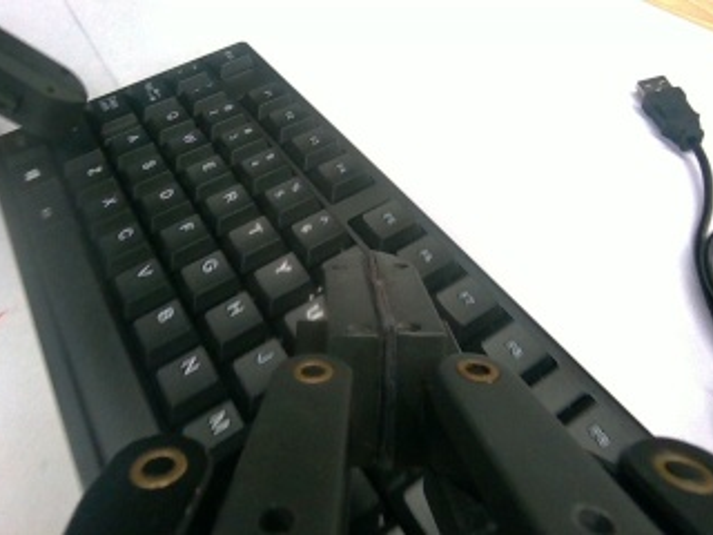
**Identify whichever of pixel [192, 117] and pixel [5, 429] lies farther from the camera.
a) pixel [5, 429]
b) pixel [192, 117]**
b

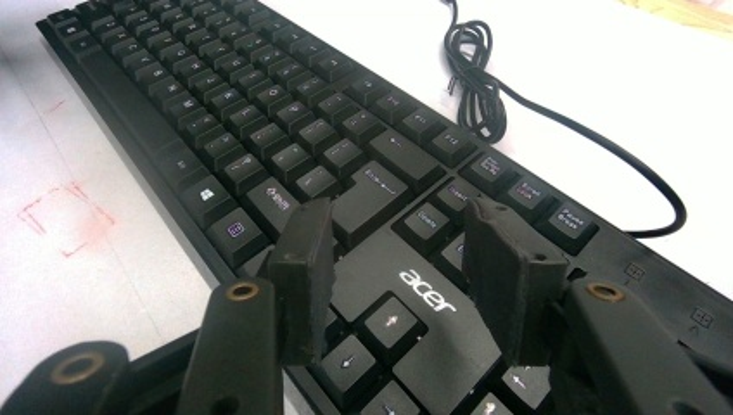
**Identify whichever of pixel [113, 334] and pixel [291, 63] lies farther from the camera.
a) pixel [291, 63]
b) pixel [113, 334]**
a

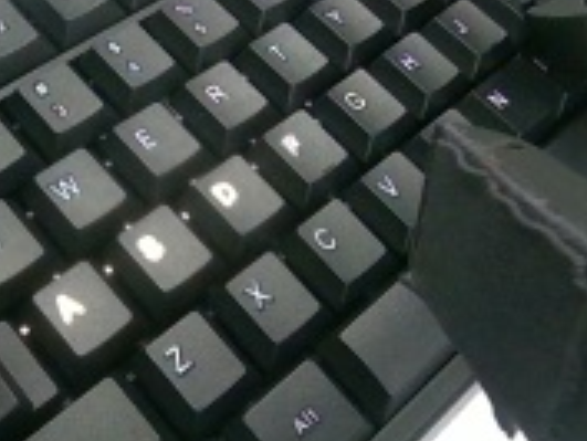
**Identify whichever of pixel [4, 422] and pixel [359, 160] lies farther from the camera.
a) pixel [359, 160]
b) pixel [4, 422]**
a

